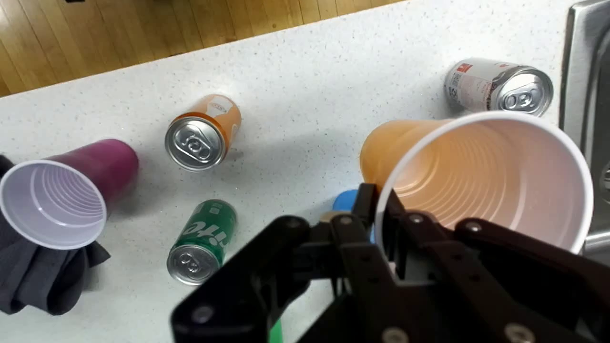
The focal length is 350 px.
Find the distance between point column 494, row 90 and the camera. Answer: I'd estimate 0.322 m.
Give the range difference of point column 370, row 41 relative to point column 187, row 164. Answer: By about 0.068 m.
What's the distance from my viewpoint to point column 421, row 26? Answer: 0.394 m from the camera.
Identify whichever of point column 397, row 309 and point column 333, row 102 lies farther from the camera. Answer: That's point column 333, row 102.
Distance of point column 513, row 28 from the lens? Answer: Point column 513, row 28 sits about 0.398 m away.
